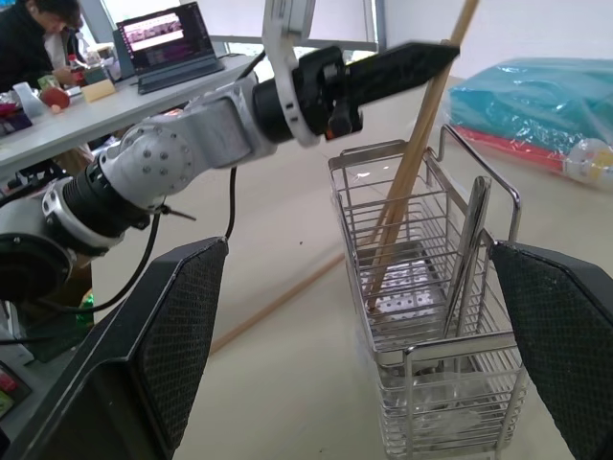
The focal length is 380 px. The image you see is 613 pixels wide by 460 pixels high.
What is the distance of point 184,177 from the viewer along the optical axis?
288 mm

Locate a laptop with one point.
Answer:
(173, 34)

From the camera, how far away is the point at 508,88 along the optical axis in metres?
0.519

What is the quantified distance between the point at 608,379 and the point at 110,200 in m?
0.305

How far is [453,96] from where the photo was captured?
548mm

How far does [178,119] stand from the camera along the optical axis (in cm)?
27.2

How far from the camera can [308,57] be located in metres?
0.255

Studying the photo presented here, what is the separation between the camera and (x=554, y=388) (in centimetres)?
7.6

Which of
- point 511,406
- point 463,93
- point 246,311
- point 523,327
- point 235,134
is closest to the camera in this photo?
point 523,327

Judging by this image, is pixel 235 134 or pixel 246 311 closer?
pixel 235 134

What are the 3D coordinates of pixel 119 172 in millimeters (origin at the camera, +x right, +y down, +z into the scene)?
(-136, -43, 281)

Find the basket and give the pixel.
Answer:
[421,287]

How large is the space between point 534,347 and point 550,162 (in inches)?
18.69

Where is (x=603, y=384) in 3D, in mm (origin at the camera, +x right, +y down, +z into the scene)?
(51, 26, 63)

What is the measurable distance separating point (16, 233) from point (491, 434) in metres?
0.354

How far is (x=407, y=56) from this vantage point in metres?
0.240

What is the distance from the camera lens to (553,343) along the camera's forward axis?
0.076m

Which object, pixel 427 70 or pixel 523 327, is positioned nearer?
pixel 523 327

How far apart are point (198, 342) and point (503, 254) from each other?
7.8 centimetres
